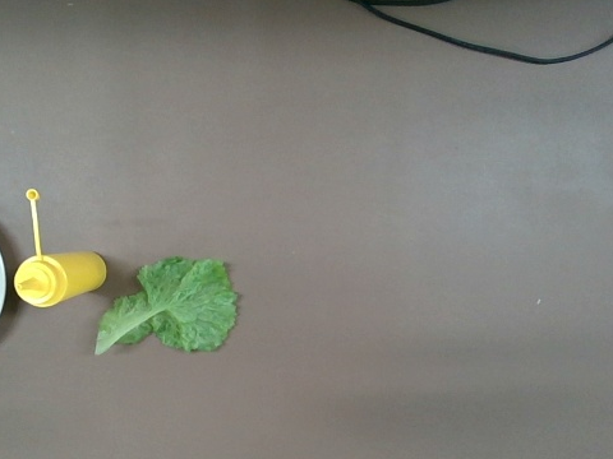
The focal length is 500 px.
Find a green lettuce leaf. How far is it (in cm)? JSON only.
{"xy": [185, 305], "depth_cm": 56.9}
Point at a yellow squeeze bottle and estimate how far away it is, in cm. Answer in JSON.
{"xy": [49, 279], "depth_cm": 43.5}
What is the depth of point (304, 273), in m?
0.582
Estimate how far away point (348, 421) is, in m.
0.601
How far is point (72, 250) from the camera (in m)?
0.583
